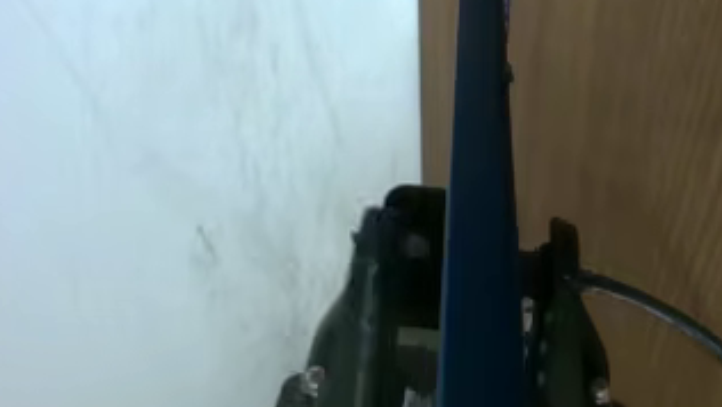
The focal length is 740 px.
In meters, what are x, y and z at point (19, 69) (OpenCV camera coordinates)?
(-0.158, -0.064, 0.377)

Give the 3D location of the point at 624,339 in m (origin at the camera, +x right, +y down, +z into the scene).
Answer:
(0.167, 0.087, 0.455)

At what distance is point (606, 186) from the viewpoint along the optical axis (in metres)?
0.411

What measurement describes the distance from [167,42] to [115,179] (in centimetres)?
8.2

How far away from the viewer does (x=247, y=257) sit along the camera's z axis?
52.1cm

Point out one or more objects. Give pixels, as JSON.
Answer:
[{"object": "phone", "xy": [483, 163]}]

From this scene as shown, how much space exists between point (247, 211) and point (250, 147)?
1.85 inches

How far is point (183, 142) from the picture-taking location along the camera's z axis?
1.466 feet

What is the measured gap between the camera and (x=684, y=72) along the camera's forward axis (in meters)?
0.332

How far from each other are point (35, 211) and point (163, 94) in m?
0.087

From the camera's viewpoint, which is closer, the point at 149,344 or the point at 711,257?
the point at 711,257

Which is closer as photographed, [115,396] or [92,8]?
[92,8]

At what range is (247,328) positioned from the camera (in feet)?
1.824

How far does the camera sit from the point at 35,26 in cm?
37.0

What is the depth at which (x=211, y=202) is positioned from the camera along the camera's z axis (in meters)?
0.480

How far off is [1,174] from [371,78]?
220 millimetres

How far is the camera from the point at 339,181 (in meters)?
0.534

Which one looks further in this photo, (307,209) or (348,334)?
(307,209)
